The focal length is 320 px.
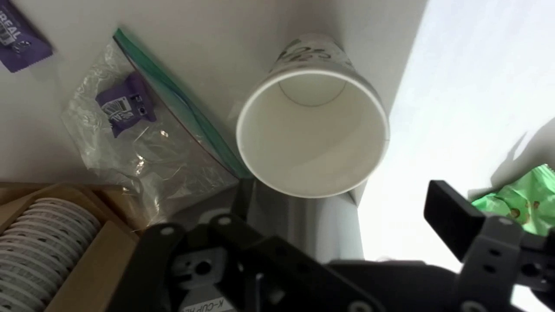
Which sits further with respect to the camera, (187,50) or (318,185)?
(187,50)

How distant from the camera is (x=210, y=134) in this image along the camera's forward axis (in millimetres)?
328

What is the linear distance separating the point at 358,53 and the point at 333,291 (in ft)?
0.805

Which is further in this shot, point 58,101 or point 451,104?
point 58,101

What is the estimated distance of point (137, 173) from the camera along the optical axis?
0.367m

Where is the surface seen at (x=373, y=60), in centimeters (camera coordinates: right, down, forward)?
(8.3, -8.6, 28.1)

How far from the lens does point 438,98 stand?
29.8cm

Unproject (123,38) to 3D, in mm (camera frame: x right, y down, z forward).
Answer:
(-140, -107, 286)

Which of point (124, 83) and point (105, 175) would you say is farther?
point (105, 175)

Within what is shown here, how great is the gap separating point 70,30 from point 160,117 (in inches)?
4.21

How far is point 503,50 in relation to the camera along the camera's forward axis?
0.876 feet

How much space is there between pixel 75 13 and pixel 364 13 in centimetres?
24.8

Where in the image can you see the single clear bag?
(164, 152)

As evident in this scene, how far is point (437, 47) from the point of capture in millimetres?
270

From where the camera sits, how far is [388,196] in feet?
1.237

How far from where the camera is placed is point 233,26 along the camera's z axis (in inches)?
10.75

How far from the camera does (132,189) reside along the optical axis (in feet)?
1.264

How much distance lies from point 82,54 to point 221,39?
0.137 m
